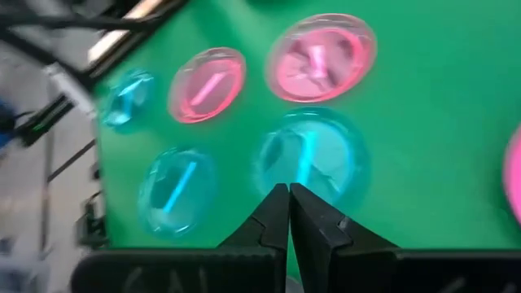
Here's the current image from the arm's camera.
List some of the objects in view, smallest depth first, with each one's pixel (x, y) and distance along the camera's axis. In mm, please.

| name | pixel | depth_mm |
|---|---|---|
| teal plastic lid | [320, 150] | 347 |
| pink plastic lid | [321, 58] | 400 |
| teal plastic lid | [178, 189] | 431 |
| teal plastic lid | [128, 99] | 589 |

